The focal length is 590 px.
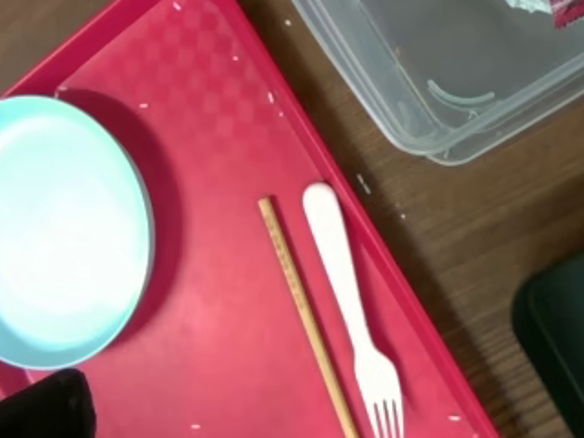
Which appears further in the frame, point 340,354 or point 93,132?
point 93,132

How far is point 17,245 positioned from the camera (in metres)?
0.46

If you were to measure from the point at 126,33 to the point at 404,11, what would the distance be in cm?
18.9

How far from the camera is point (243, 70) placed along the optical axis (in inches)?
14.99

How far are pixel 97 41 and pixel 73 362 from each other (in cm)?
21.5

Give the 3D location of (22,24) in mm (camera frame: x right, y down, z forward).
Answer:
(-190, -140, 444)

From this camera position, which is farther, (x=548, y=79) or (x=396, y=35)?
(x=396, y=35)

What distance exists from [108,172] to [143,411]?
0.17 metres

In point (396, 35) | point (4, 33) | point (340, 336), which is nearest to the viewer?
point (396, 35)

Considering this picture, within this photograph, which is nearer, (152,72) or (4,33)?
(152,72)

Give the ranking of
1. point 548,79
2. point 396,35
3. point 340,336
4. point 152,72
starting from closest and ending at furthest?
point 548,79
point 396,35
point 340,336
point 152,72

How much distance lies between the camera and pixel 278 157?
0.38m

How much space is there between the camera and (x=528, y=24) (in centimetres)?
31.3

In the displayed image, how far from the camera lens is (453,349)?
0.35 meters

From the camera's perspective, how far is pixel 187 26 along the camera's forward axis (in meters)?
0.39

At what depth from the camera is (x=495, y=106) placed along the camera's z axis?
0.32m

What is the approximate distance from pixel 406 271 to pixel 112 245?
202mm

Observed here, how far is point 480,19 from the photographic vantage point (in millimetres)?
323

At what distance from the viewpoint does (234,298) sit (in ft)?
1.30

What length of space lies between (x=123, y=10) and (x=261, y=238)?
175 mm

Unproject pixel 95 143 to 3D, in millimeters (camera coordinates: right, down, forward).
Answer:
(-130, -52, 419)

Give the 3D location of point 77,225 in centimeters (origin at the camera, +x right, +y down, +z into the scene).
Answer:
(-14.5, 0.3, 43.4)

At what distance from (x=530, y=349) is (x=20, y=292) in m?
0.35
